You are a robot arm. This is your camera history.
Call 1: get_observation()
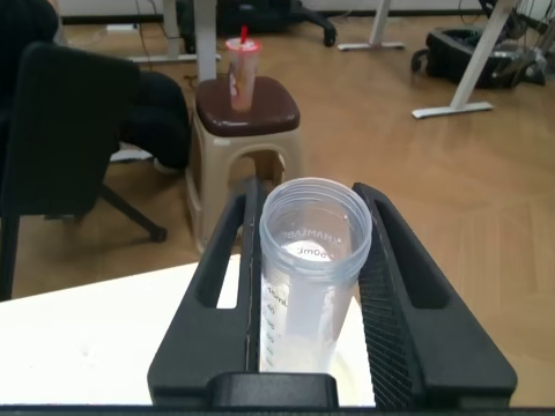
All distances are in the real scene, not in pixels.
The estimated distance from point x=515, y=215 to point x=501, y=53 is 125 centimetres.
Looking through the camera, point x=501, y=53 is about 228 centimetres away.
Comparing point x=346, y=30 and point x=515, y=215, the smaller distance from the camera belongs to point x=515, y=215.
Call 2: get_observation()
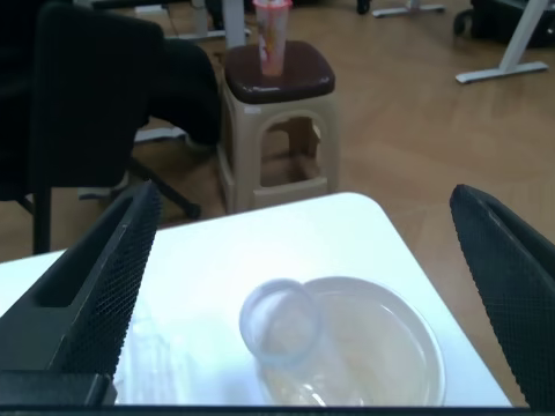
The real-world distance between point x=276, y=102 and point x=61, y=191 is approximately 90 centimetres.
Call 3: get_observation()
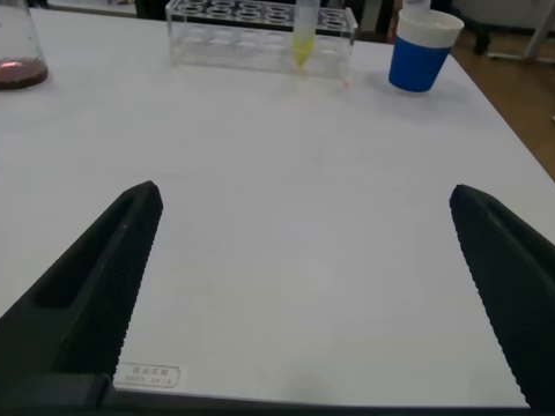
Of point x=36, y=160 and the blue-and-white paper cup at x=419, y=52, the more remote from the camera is the blue-and-white paper cup at x=419, y=52.
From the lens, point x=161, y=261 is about 27 centimetres away.
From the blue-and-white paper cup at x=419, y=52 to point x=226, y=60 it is 25 centimetres.
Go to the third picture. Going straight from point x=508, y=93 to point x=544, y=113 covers 25 centimetres.
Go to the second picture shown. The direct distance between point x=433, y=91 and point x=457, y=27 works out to 82 centimetres.
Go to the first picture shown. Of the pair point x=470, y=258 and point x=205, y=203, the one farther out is point x=470, y=258.
